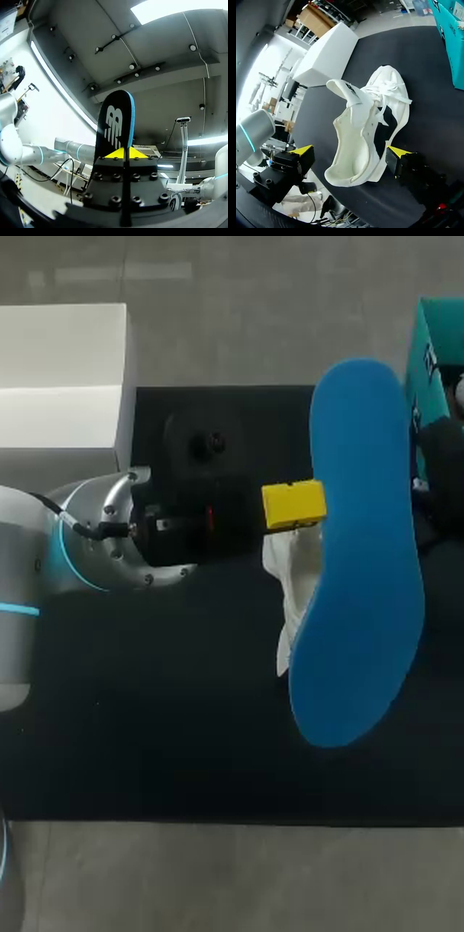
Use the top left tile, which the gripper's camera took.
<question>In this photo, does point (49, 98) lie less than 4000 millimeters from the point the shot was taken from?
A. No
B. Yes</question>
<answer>B</answer>
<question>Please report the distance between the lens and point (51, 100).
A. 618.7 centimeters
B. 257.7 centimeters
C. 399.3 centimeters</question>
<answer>B</answer>
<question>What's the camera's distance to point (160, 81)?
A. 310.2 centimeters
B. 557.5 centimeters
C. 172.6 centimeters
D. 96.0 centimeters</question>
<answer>C</answer>
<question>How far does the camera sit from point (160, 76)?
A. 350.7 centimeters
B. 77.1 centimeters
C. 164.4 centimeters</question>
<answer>C</answer>
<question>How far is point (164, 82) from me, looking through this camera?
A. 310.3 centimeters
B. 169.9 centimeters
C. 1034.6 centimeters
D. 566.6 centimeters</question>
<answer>B</answer>
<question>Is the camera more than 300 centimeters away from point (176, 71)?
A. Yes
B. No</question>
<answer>B</answer>
